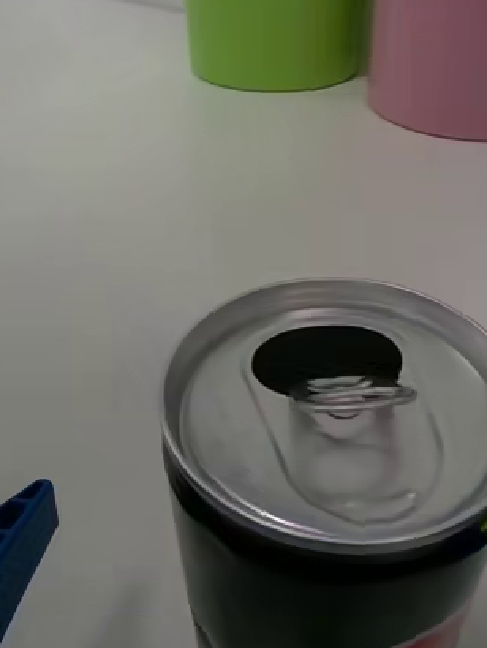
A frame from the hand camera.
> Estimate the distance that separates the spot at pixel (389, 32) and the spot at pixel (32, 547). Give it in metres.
0.398
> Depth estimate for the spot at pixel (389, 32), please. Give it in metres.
0.411
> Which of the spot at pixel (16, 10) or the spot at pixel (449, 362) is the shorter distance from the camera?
spot at pixel (449, 362)
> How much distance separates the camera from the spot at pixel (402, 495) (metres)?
0.077
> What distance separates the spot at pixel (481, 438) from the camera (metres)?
0.083
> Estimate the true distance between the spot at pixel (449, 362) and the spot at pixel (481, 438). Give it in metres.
0.014
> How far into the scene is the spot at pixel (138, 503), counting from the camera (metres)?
0.195
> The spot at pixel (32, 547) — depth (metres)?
0.130
